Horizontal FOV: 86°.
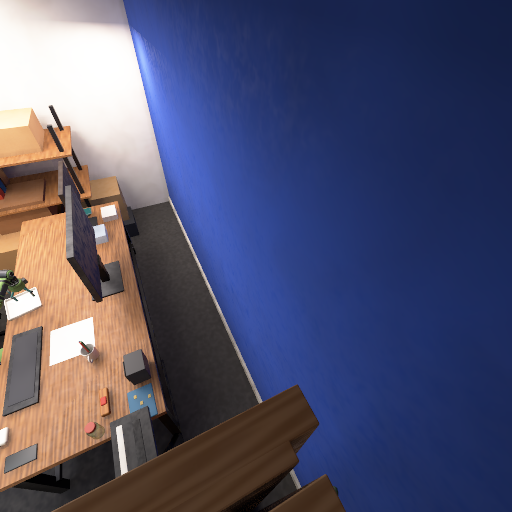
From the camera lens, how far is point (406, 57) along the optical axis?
0.411 m

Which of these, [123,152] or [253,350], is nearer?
[253,350]

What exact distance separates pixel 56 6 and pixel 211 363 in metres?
3.606

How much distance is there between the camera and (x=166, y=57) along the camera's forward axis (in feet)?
5.819

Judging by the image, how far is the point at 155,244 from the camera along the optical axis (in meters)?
3.704

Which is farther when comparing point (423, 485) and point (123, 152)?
point (123, 152)

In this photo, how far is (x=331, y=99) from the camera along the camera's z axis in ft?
1.886

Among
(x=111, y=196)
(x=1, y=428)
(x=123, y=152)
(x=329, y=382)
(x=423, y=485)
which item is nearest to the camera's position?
(x=423, y=485)

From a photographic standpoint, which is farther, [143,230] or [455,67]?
[143,230]

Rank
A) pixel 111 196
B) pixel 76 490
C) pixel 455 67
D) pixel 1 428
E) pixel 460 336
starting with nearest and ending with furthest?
pixel 455 67, pixel 460 336, pixel 1 428, pixel 76 490, pixel 111 196

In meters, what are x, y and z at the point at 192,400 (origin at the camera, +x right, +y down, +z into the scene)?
(-0.552, 1.255, 2.393)

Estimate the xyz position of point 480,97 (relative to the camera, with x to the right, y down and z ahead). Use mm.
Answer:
(281, -198, 344)

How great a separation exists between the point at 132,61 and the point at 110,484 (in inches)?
150.96

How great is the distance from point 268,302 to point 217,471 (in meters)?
1.087

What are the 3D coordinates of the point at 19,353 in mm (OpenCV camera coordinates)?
(-1590, 655, 1852)

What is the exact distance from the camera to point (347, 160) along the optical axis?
58.5 centimetres

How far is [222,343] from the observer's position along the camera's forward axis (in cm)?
276.1

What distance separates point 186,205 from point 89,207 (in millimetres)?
1078

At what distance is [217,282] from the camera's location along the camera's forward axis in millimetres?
2595

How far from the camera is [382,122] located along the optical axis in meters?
0.481

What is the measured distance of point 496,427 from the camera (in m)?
0.458

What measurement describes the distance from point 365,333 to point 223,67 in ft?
3.381

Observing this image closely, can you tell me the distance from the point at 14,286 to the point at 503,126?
2430mm
